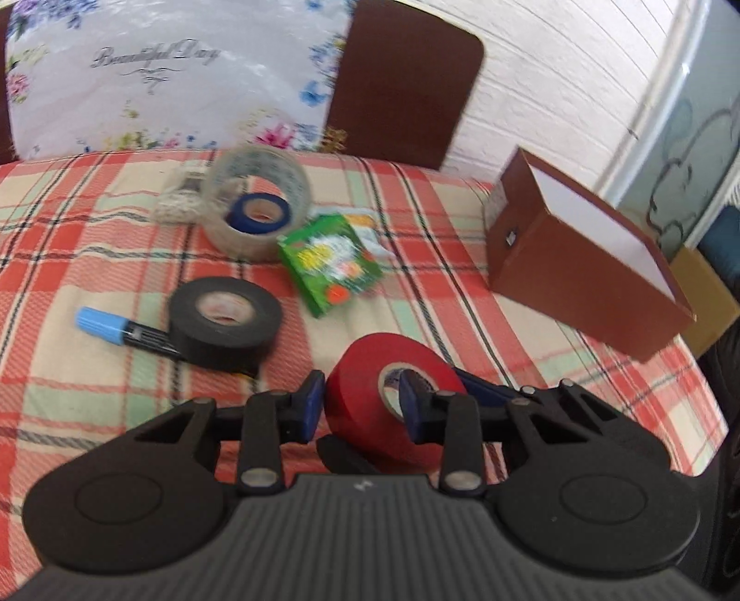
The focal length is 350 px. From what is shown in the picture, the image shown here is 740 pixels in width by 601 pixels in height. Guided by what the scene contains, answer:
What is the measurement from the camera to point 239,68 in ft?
1.080

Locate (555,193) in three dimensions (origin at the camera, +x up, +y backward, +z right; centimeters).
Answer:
(14.1, -39.7, 26.2)

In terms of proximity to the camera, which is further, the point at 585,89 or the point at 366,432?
the point at 585,89

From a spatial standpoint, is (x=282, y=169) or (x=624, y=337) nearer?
(x=282, y=169)

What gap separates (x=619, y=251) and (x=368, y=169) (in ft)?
1.311

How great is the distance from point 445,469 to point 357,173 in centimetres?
39.5

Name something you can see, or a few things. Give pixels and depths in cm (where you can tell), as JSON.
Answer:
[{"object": "clear tape roll", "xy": [259, 198]}, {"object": "floral bag", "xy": [162, 74], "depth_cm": 29.8}, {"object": "green packet", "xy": [331, 263], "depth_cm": 24.8}, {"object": "brown chair", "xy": [402, 78], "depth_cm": 39.2}, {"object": "plaid tablecloth", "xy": [115, 241], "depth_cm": 23.4}, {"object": "open brown box", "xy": [582, 258], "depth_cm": 26.8}]

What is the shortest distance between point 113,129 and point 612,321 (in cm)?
64.7

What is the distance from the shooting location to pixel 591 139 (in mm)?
562

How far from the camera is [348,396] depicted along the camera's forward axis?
0.127m

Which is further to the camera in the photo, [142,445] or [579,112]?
[579,112]

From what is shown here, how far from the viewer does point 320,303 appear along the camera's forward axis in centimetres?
23.7

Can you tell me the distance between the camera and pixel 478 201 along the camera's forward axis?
450 mm

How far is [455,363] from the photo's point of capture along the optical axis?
256 millimetres

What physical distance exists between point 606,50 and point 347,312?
692 mm

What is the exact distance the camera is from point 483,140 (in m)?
0.522

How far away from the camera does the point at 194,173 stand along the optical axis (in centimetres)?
28.5

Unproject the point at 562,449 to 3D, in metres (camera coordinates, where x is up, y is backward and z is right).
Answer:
(-0.034, -0.062, 0.045)
